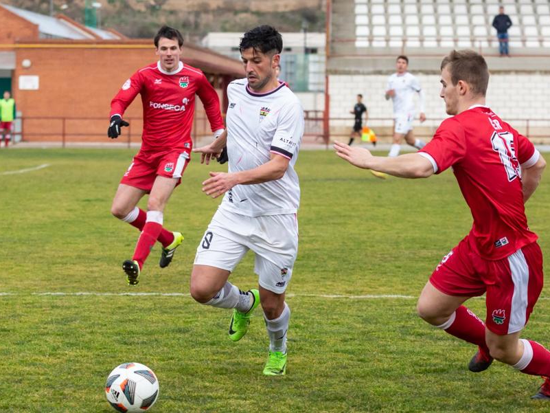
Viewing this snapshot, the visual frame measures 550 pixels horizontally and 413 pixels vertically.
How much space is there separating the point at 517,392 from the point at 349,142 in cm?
3112

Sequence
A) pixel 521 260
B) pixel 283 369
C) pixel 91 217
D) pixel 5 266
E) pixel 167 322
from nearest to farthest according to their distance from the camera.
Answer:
pixel 521 260 → pixel 283 369 → pixel 167 322 → pixel 5 266 → pixel 91 217

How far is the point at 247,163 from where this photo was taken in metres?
5.76

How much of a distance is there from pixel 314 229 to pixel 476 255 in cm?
807

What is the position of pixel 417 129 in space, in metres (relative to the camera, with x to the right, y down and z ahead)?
(5.62, -3.04, 38.44)

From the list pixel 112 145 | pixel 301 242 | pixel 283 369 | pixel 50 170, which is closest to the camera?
pixel 283 369

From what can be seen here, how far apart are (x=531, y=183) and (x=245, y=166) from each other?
166 cm

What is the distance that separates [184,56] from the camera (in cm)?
4045

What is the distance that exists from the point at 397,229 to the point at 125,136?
27140mm

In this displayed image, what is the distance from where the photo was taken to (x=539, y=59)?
40.2 m

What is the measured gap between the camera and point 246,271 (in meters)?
9.64

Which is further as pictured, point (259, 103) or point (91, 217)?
point (91, 217)

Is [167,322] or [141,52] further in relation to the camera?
[141,52]

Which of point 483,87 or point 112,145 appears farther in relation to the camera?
point 112,145

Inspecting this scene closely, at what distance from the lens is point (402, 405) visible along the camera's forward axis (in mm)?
5074

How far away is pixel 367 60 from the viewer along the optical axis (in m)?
39.7

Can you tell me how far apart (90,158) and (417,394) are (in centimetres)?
2398

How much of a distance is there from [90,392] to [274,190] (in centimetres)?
156

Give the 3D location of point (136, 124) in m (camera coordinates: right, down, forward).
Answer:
(-5.48, -3.27, 38.53)

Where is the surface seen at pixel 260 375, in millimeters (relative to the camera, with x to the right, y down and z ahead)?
(-84, 989, 5683)

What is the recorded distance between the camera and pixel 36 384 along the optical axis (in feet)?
17.6

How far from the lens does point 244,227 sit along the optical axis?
18.8ft

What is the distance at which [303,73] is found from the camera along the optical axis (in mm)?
59449
